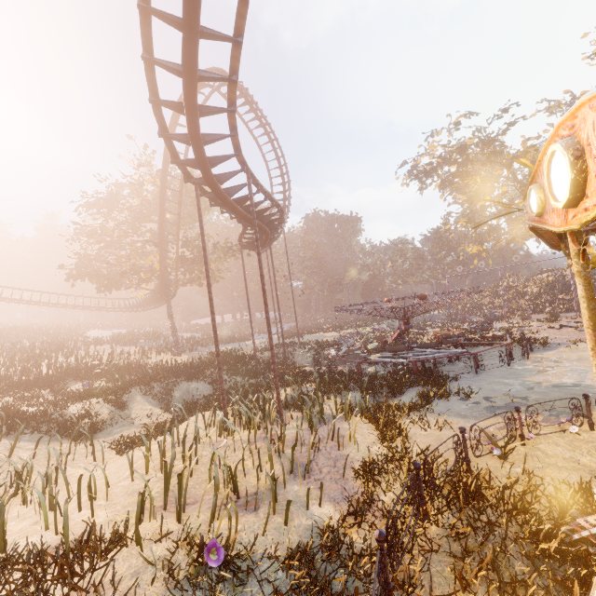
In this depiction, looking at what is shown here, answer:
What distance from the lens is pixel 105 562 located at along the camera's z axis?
15.4 ft

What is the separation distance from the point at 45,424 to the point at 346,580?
43.6 ft

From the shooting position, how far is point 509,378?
43.7 feet

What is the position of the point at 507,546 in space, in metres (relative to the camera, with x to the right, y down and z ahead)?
(3.55, 4.20, 5.04)

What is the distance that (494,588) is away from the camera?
15.2 ft

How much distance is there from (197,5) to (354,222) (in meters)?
74.5

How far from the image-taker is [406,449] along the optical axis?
8.24 m

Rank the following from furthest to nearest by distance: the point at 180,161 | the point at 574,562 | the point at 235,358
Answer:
the point at 235,358 > the point at 180,161 > the point at 574,562

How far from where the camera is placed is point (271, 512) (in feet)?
20.1

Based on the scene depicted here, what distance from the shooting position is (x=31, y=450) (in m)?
10.9

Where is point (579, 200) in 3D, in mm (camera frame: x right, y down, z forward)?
(1610, -556, 1703)

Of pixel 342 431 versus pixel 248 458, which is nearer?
pixel 248 458

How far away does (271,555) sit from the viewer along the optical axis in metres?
5.05

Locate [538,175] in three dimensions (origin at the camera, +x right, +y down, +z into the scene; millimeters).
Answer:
(1791, -911, 2217)

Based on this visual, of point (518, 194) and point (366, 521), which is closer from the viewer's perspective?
point (366, 521)

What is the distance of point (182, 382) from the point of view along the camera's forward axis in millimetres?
17734

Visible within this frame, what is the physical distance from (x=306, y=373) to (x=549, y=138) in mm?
18294

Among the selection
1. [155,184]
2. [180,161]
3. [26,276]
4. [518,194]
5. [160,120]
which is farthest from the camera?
[26,276]

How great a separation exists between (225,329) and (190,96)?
5761 cm

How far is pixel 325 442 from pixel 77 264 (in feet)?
95.9

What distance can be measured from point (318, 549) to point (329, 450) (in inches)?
149

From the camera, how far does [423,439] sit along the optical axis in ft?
29.1

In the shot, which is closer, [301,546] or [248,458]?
[301,546]
